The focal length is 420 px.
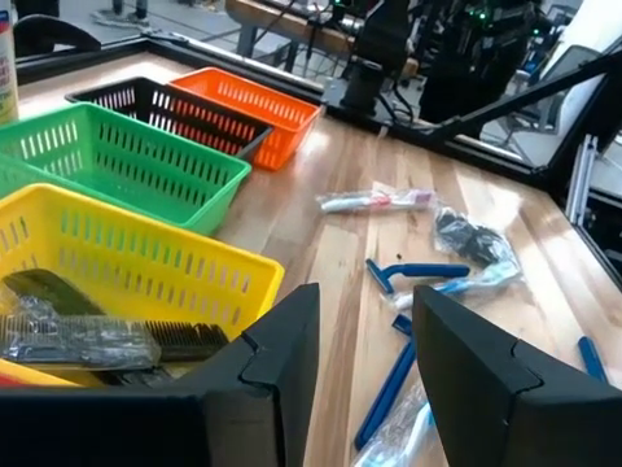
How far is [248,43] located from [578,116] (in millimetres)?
1498

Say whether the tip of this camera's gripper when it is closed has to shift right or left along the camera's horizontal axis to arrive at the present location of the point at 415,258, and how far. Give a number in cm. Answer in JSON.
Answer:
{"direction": "right", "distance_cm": 8.7}

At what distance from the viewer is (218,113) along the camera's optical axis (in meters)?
0.452

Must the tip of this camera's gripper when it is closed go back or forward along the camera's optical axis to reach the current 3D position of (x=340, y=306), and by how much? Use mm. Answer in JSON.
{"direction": "forward", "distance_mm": 212}

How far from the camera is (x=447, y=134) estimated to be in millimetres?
725

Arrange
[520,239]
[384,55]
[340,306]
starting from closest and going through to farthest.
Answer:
1. [340,306]
2. [520,239]
3. [384,55]

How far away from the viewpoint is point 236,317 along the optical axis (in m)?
0.268

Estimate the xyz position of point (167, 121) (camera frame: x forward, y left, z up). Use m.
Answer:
(0.466, 0.156, 0.122)

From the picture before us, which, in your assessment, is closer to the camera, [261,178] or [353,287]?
[353,287]

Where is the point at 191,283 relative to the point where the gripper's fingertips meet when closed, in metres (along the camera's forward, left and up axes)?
(0.155, 0.090, -0.011)

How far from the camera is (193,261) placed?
25.7 centimetres

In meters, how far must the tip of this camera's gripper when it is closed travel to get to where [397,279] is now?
0.271

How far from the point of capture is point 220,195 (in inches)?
11.80

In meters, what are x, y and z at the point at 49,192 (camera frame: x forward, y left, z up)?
(0.250, 0.152, 0.024)

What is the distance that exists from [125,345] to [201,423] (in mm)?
207

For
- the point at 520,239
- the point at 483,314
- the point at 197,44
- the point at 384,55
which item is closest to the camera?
the point at 483,314

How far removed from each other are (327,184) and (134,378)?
320 mm

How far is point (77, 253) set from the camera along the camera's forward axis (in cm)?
26.6

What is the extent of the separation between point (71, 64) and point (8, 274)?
42.5cm

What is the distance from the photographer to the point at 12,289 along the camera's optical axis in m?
0.233

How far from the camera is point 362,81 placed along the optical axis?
0.709 meters

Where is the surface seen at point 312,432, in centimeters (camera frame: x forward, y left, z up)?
(23.0, -0.1, -11.0)

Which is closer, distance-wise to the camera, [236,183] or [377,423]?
[377,423]

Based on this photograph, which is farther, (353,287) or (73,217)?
(353,287)

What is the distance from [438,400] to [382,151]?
586mm

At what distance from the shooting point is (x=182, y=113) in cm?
46.0

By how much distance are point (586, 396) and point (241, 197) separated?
1.245ft
